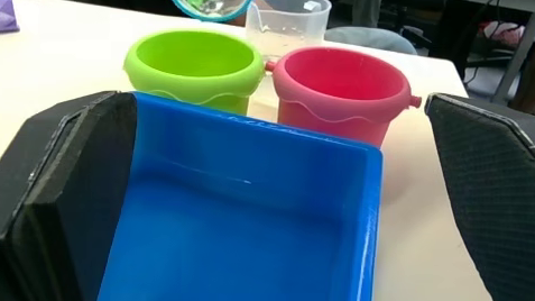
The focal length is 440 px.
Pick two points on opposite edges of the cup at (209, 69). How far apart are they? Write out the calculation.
True span ≈ 11.3 cm
Edge pixels: (129, 50), (259, 81)
Span in pixels = sqrt((259 - 129)^2 + (81 - 50)^2) = 134 px
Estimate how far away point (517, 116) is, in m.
0.07
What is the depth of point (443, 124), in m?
0.09
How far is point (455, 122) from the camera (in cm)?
8.8
